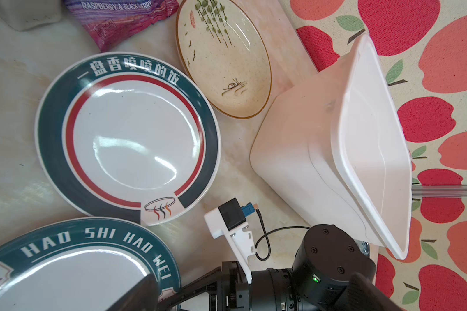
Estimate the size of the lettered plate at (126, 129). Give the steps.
Actual size ≈ 17.1 cm
Edge pixels: (113, 216), (143, 55)
Apparent size = √((143 − 113)² + (216 − 55)²) = 164 px
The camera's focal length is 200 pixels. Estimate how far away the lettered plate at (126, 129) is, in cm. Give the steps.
Distance = focal length × actual size / apparent size = 200 × 17.1 / 164 = 20.9 cm
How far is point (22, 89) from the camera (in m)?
0.176
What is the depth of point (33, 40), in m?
0.183
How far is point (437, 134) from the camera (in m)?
0.632
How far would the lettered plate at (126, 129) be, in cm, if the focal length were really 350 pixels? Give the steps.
Distance = focal length × actual size / apparent size = 350 × 17.1 / 164 = 36.5 cm
